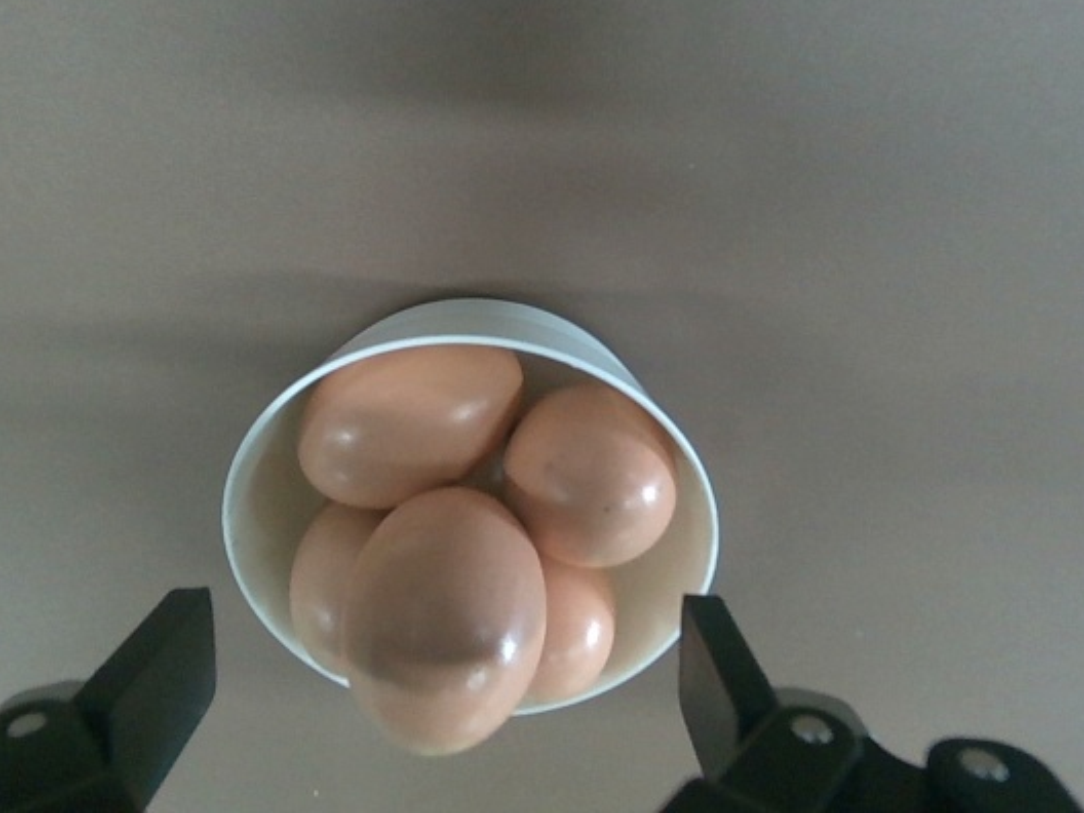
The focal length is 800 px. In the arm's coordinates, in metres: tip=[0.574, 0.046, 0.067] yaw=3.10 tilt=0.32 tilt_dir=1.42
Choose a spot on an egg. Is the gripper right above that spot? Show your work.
Egg: pixel (446, 596)
Spot straight below the gripper: (455, 612)
Error right in the picture ≈ -0.002 m
Error up in the picture ≈ 0.004 m
Picture right, in the arm's axes = (cos(yaw), sin(yaw)) = (cos(3.10), sin(3.10)) = (-0.999, 0.042)
Picture up, in the arm's axes = (-sin(yaw), cos(yaw)) = (-0.042, -0.999)
Move = error right × picture right + error up × picture up = -0.002 × (-0.999, 0.042) + 0.004 × (-0.042, -0.999) = (0.002, -0.004) m
New position = tip + move = (0.574, 0.046) + (0.002, -0.004) = (0.576, 0.042) m
Distance to move = √(0.002² + (-0.004)²) = 0.004 m
Lined up (within 0.02 m)? 0.004 < 0.02, so yes
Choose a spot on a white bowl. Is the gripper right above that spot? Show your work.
White bowl: pixel (272, 504)
Spot straight below the gripper: (455, 612)
Error right in the picture ≈ -0.051 m
Error up in the picture ≈ -0.003 m
Picture right, in the arm's axes = (cos(yaw), sin(yaw)) = (cos(3.10), sin(3.10)) = (-0.999, 0.042)
Picture up, in the arm's axes = (-sin(yaw), cos(yaw)) = (-0.042, -0.999)
Move = error right × picture right + error up × picture up = -0.051 × (-0.999, 0.042) + (-0.003) × (-0.042, -0.999) = (0.051, 0.001) m
New position = tip + move = (0.574, 0.046) + (0.051, 0.001) = (0.625, 0.047) m
Distance to move = √(0.051² + 0.001²) = 0.051 m
Lined up (within 0.02 m)? 0.051 ≥ 0.02, so no
